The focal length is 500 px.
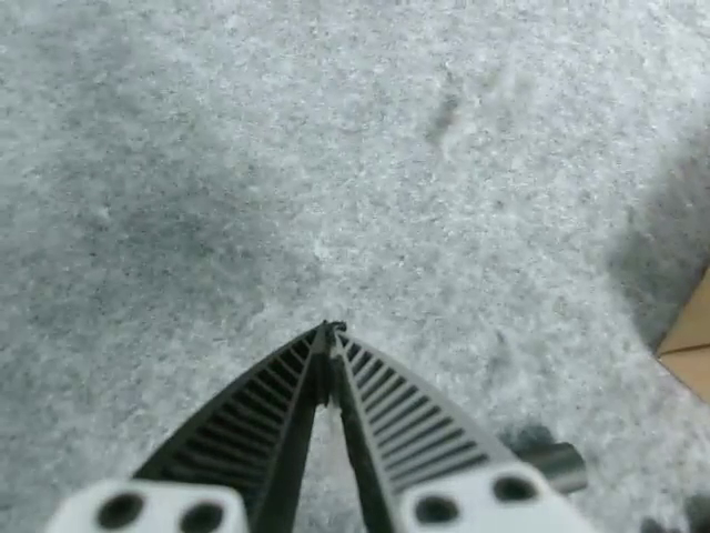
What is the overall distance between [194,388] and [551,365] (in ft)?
0.446

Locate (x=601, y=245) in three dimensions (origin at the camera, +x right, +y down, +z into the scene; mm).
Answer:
(107, -9, 218)

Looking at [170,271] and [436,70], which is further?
[436,70]

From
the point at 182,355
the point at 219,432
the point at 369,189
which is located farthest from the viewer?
the point at 369,189

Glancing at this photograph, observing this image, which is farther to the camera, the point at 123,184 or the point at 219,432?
the point at 123,184

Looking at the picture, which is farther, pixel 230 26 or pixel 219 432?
pixel 230 26

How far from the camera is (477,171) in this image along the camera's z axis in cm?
22.0

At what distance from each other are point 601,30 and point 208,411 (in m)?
0.265

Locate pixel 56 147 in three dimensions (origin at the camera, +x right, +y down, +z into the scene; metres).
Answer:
(-0.118, -0.047, 0.198)

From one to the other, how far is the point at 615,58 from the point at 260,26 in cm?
17.4

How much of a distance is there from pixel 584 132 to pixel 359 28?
11.5 centimetres

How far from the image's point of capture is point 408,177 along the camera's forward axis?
8.44 inches

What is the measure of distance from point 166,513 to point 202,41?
0.205 m

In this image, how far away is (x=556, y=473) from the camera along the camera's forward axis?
0.575ft

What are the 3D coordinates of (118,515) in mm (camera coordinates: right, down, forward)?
(-34, 36, 73)

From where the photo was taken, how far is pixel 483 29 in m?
0.244

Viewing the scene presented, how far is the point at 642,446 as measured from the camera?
0.194 m

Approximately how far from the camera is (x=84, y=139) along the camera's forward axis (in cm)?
20.0

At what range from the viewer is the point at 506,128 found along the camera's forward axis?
0.229m

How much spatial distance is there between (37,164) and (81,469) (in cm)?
11.5

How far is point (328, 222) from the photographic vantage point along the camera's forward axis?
20.3cm

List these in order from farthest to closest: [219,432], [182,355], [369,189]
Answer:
1. [369,189]
2. [182,355]
3. [219,432]

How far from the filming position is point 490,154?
0.733ft
